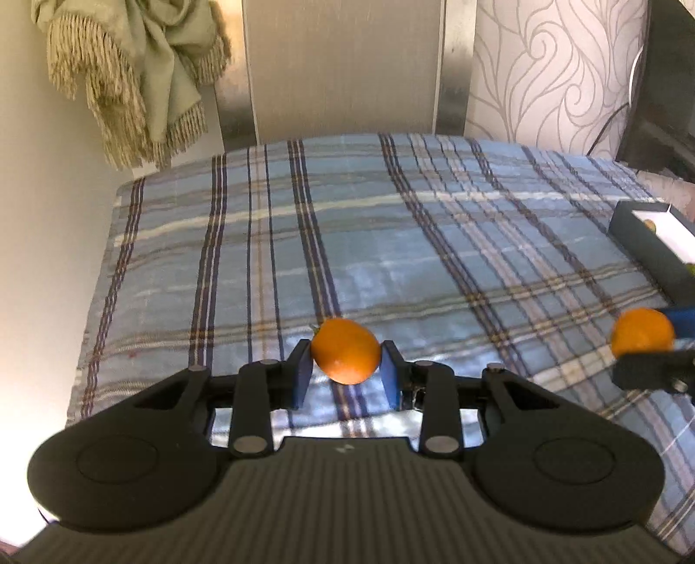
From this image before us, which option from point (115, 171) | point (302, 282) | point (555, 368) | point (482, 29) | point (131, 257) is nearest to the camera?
point (555, 368)

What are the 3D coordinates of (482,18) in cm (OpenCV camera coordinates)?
(23.6, -44.2, 39.6)

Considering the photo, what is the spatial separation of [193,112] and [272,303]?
0.943 feet

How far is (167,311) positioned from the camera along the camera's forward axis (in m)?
0.214

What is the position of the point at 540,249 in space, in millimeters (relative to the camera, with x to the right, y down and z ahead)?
(182, -22, 267)

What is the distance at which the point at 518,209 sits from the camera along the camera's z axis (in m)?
0.318

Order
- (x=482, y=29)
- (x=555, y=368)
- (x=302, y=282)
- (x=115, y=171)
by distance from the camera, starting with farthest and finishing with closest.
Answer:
1. (x=482, y=29)
2. (x=115, y=171)
3. (x=302, y=282)
4. (x=555, y=368)

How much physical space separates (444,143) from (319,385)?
338 millimetres

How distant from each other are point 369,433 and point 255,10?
19.44 inches

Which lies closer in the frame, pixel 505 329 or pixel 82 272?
pixel 505 329

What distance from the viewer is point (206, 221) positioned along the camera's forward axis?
294mm

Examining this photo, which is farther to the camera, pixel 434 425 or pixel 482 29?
pixel 482 29

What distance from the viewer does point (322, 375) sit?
0.589 ft

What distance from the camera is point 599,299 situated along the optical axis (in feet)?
0.717

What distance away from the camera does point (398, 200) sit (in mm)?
318

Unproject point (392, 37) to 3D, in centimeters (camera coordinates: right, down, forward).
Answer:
(6.7, -34.4, 38.0)

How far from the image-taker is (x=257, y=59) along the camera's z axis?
375mm

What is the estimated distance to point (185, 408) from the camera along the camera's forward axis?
6.9 centimetres

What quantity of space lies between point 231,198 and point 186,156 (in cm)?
17.9

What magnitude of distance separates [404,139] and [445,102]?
161mm

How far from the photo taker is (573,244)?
0.902 ft

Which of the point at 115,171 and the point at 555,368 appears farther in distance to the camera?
the point at 115,171

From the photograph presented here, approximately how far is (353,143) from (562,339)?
0.968 ft
